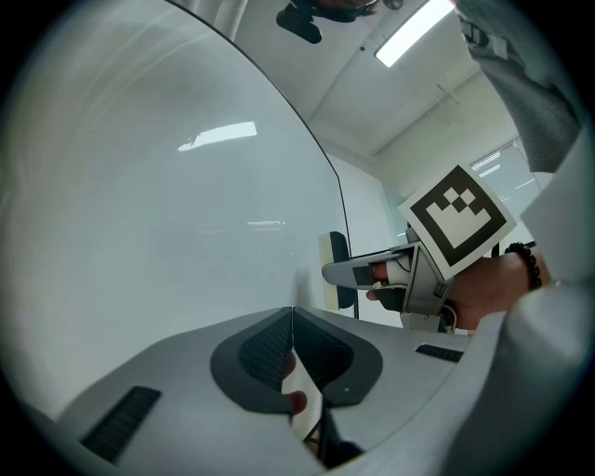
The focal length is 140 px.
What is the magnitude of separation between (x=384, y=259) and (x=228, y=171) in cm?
19.0

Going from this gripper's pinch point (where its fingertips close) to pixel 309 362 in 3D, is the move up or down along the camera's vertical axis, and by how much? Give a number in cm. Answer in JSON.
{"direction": "down", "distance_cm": 3.7}

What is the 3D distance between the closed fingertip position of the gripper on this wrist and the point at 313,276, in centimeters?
15.4

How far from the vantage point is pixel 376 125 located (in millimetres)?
1965

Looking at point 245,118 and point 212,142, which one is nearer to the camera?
point 212,142

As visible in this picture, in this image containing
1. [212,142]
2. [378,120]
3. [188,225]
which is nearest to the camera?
[188,225]

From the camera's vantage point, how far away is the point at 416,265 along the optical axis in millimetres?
96

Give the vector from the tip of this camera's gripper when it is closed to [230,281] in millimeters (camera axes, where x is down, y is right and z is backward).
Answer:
(-13, -71, -9)

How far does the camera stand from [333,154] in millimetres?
1748

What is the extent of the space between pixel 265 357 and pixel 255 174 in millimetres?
194

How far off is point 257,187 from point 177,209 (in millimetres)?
105

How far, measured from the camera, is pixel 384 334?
0.059m

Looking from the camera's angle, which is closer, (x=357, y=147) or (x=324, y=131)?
(x=324, y=131)

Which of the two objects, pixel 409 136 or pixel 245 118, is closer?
pixel 245 118

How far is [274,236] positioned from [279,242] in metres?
0.012

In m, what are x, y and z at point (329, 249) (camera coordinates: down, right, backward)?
(0.017, 0.043, -0.191)

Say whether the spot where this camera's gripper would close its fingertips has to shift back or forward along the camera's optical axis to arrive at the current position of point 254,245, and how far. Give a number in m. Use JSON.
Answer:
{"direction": "forward", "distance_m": 0.043}

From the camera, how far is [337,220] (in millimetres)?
521

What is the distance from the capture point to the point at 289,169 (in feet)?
0.867

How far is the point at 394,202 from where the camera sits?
204.4 centimetres

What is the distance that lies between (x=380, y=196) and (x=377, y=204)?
0.221 metres

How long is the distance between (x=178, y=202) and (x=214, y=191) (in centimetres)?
3.7

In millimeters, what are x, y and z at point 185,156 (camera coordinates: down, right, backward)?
(-72, -101, -95)

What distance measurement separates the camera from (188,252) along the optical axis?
92 mm

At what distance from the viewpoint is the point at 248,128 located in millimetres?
175

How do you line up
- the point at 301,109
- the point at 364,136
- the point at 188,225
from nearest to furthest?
1. the point at 188,225
2. the point at 301,109
3. the point at 364,136

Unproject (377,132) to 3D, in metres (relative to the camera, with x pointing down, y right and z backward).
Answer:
(-2.018, 1.514, -2.104)
